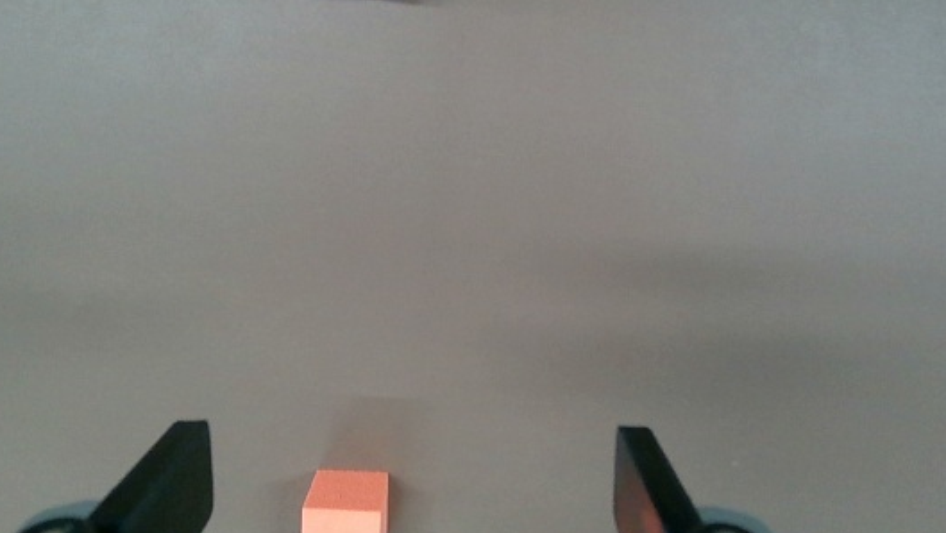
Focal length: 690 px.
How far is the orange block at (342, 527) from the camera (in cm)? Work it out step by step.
Physical span ≈ 6.5 cm
Opposite edges: (300, 526), (386, 530)
Span in the image = √((386 − 300)² + (530 − 526)²) = 86 px
Depth = focal length × physical span / span in the image = 690 × 6.5 / 86 = 52.2 cm
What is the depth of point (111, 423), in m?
0.571
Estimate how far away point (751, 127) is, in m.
0.547
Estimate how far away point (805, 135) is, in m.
0.549
